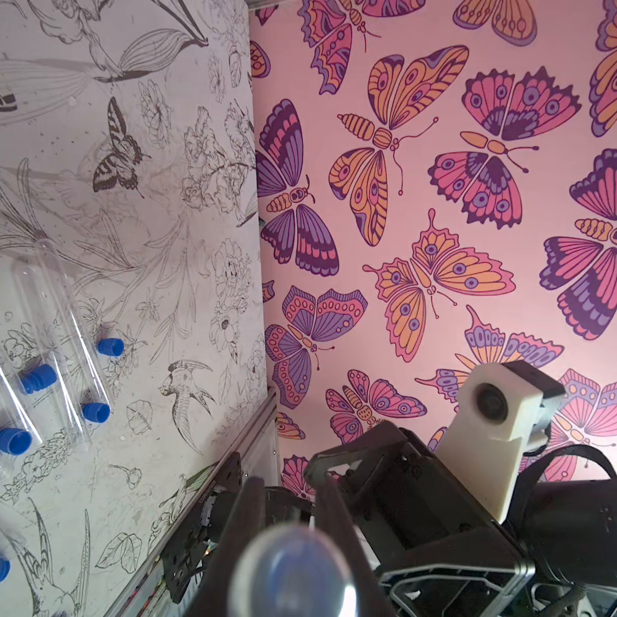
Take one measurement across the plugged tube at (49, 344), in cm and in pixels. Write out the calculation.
Actual size ≈ 15.2 cm
Edge pixels: (26, 264), (80, 446)
Apparent size = √((80 − 26)² + (446 − 264)²) = 190 px
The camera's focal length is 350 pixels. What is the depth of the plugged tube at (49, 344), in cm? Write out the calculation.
Depth = focal length × actual size ÷ apparent size = 350 × 15.2 ÷ 190 = 28.0 cm
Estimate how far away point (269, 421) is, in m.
0.746
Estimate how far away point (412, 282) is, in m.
0.651
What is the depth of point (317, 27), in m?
0.612
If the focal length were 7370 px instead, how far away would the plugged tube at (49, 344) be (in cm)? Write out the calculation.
Depth = focal length × actual size ÷ apparent size = 7370 × 15.2 ÷ 190 = 589.6 cm
